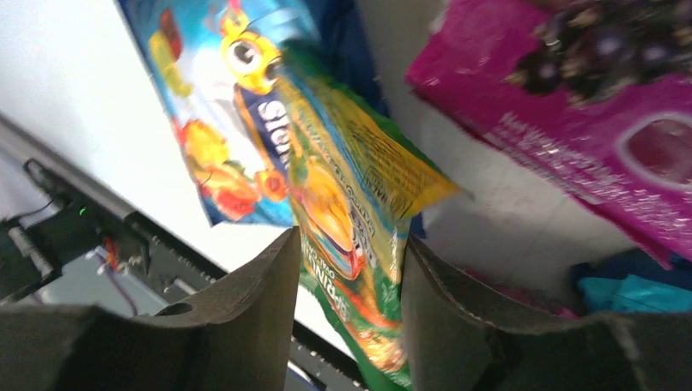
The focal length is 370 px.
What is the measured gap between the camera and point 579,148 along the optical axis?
12.4 cm

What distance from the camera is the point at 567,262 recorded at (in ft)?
0.701

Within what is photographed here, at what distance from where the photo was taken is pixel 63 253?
44.5 cm

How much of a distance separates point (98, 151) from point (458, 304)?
465 millimetres

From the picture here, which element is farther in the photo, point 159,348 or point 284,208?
point 284,208

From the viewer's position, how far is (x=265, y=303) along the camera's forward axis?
3.53 inches

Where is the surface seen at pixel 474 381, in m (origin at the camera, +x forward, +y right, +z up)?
(0.062, 0.022, -0.031)

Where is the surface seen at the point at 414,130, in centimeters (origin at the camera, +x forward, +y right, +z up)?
(22.2, 4.1, 3.9)

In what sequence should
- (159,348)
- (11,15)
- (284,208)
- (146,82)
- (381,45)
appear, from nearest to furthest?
(159,348) < (381,45) < (284,208) < (146,82) < (11,15)

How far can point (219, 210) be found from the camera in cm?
30.6

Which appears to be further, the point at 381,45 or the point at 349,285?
the point at 381,45

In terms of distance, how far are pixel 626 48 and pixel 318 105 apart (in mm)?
109

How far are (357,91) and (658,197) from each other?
0.132 m

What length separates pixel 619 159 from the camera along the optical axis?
120mm

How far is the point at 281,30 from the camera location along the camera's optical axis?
185mm

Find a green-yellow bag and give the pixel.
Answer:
(354,201)

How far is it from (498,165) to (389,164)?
0.105 metres

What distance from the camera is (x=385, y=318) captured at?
0.525 feet
